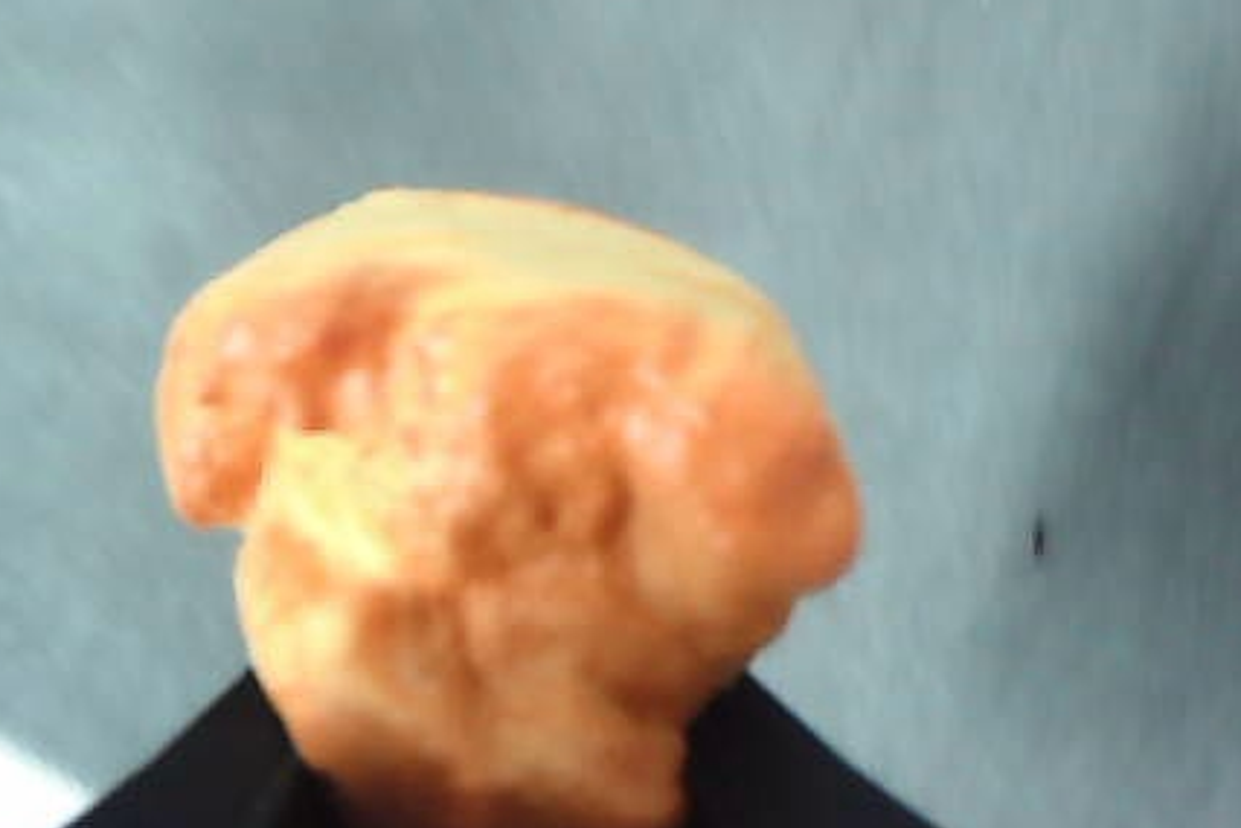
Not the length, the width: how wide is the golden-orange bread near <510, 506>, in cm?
4.2
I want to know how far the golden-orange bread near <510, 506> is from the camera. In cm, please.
8.0
